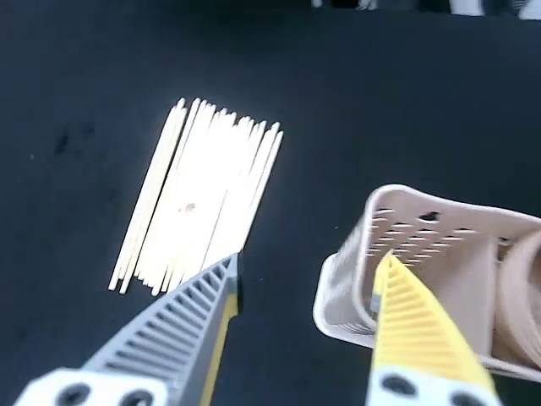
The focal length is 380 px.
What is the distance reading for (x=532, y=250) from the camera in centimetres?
20.6

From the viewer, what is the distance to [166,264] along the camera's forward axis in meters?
0.35

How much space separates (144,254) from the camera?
35.2cm

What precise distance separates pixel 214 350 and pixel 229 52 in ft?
1.28

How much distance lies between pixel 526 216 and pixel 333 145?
0.704 ft

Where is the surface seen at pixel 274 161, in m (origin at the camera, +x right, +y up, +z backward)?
(0.013, 0.037, -0.387)

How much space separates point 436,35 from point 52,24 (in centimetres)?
44.5

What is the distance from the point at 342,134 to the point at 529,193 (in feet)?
0.62

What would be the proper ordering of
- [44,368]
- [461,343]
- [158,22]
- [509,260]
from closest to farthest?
1. [461,343]
2. [509,260]
3. [44,368]
4. [158,22]

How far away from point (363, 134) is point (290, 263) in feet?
0.51

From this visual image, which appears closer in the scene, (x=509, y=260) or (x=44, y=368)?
(x=509, y=260)

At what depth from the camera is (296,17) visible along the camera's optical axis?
0.45m

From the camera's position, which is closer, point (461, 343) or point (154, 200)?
point (461, 343)

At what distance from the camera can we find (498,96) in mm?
414

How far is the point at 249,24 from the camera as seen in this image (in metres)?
0.45

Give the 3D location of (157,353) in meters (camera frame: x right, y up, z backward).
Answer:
(-0.023, -0.035, -0.086)

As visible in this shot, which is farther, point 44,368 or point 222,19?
point 222,19

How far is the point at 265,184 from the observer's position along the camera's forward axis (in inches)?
14.86

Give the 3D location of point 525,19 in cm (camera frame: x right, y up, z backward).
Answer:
(31.3, 21.2, -45.2)

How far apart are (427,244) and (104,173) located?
0.985 ft

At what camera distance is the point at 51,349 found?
1.071 feet

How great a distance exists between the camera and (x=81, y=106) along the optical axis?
0.41m

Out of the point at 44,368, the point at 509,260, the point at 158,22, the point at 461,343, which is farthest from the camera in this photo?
the point at 158,22
